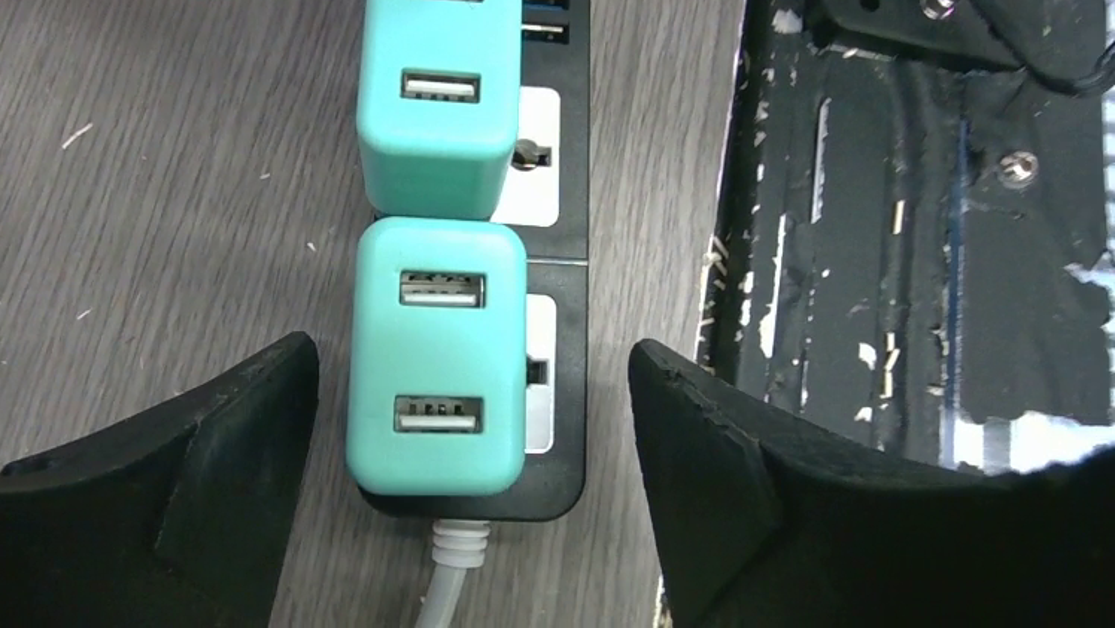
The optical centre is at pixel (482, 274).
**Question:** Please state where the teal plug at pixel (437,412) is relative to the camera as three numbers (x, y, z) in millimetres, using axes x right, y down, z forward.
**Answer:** (-7, 20, 94)

